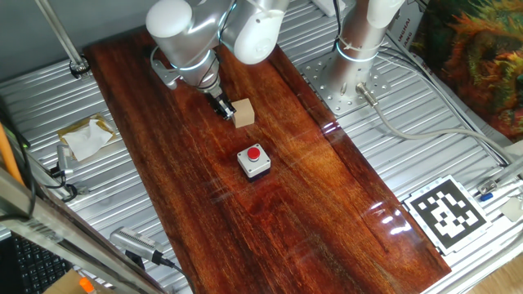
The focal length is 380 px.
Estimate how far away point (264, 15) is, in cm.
70.4
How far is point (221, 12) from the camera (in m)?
0.748
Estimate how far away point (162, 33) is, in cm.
73.6
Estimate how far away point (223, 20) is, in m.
0.751
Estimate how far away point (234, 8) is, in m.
0.745
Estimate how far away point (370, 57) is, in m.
1.082
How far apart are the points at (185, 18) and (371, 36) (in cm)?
51.9
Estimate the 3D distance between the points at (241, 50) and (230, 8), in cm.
9.0
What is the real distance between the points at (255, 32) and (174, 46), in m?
0.174
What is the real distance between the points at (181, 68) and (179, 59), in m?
0.037
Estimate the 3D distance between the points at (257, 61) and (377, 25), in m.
0.385
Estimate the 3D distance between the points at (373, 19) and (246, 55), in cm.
39.1
